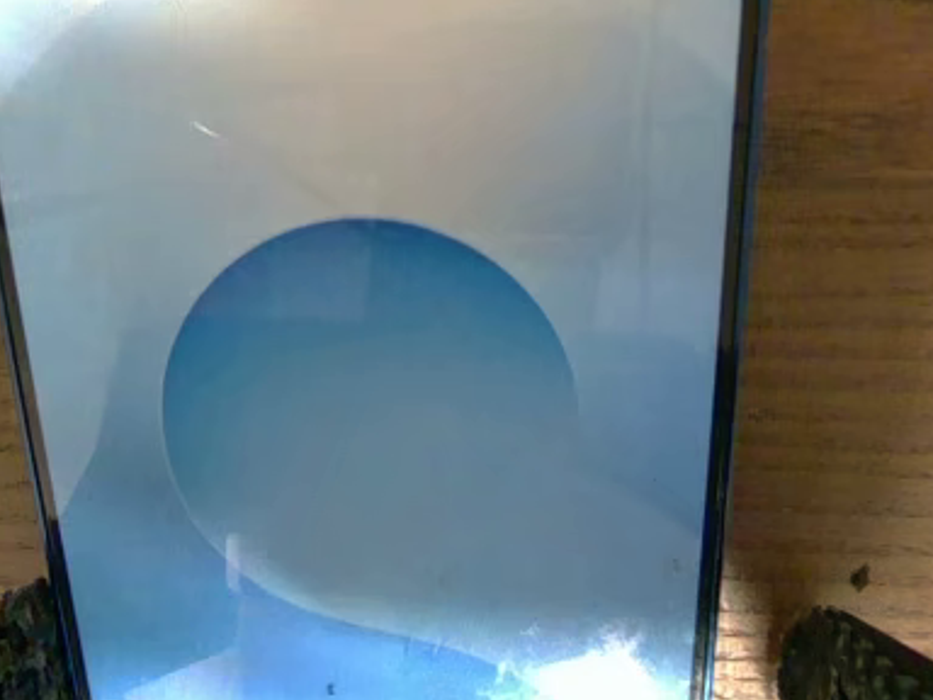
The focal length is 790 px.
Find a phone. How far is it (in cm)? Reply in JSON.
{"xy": [365, 156], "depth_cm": 7.6}
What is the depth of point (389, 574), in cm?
8.9
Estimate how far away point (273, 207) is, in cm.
7.8
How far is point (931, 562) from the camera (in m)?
0.097
